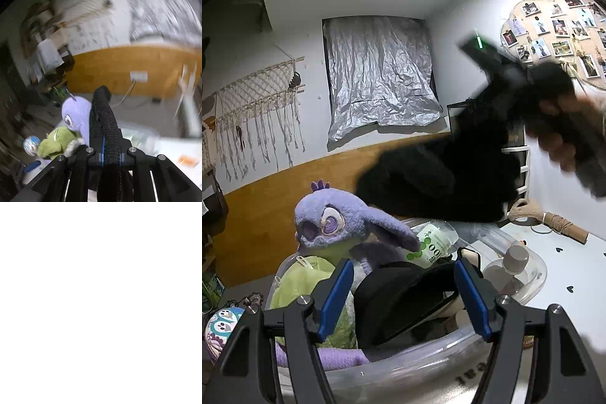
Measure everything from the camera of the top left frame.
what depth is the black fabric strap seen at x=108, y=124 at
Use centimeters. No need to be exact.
About 10 cm.

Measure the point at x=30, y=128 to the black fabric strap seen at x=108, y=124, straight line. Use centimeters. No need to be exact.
About 238 cm apart.

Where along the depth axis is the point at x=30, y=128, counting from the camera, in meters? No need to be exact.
I'd say 1.71 m.

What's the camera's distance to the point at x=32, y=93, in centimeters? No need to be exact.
131 cm or so.

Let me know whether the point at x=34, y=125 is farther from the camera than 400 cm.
No

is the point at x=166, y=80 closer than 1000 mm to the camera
Yes

